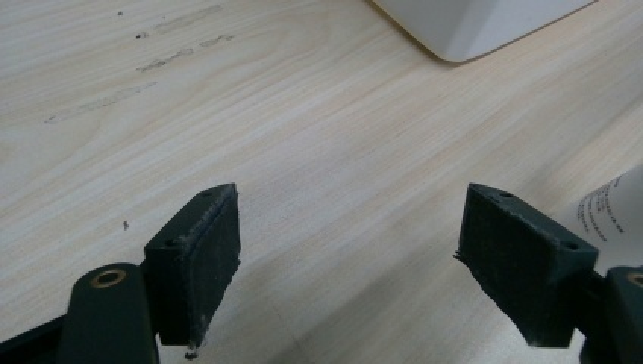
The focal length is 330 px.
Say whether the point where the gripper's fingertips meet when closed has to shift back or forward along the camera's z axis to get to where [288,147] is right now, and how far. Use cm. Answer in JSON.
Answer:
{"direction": "forward", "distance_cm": 3.4}

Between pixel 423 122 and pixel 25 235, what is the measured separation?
171mm

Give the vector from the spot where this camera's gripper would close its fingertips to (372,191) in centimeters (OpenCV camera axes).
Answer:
(1.2, -0.3, 2.6)

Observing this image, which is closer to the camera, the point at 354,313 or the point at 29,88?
the point at 354,313

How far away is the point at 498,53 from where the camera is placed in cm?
18.9

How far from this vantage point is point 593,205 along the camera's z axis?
11.2 centimetres

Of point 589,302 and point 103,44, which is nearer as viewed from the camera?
point 589,302

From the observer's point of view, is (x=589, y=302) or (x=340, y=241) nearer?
(x=589, y=302)

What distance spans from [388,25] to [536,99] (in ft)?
0.30

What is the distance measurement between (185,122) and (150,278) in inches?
3.95

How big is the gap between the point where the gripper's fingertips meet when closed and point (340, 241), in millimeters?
22

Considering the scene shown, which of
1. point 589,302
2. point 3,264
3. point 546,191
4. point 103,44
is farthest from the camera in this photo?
point 103,44

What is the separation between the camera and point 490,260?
85 mm

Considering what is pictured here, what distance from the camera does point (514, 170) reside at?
151 millimetres

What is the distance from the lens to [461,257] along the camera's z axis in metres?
0.10

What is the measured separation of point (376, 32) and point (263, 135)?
96 mm

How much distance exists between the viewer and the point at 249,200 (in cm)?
13.4

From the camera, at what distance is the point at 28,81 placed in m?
0.15

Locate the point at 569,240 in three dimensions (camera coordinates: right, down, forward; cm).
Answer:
(5.1, 1.2, 6.7)

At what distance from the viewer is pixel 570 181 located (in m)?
0.15

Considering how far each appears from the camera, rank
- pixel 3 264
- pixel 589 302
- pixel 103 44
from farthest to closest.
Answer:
pixel 103 44
pixel 3 264
pixel 589 302

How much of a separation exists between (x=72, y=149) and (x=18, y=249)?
0.04 m

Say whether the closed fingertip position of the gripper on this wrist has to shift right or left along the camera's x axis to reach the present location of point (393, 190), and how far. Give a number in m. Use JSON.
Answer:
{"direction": "right", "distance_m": 0.021}

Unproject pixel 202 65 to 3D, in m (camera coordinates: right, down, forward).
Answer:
(-0.061, -0.059, 0.167)

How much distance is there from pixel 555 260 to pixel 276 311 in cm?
8.5

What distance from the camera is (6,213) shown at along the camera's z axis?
0.12m

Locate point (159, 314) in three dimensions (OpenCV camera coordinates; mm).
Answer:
(-33, 27, 68)
